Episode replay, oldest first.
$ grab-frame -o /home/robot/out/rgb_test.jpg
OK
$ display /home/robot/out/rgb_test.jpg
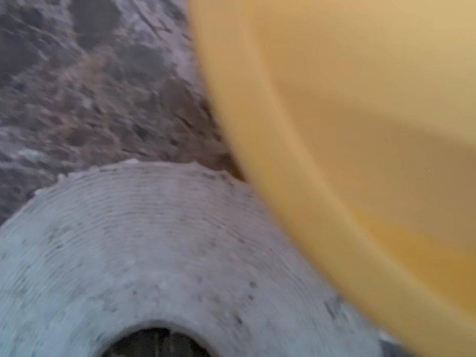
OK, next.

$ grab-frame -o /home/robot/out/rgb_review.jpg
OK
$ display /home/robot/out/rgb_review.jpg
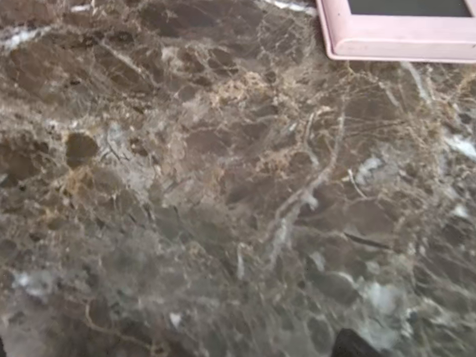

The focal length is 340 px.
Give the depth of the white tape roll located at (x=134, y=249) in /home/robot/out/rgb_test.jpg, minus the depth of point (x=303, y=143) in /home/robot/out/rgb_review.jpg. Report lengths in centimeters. -7.9 cm.
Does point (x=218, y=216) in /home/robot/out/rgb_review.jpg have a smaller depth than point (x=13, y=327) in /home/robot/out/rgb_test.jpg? No.
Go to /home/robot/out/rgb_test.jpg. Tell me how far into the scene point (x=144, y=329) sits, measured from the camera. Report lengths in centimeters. 8.8 cm.
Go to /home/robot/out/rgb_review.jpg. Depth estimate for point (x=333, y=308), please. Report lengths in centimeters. 13.9 cm.
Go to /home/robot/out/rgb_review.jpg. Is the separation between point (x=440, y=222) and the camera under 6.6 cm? No.
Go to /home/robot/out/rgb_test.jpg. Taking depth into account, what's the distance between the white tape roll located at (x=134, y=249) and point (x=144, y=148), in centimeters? 2.5 cm.
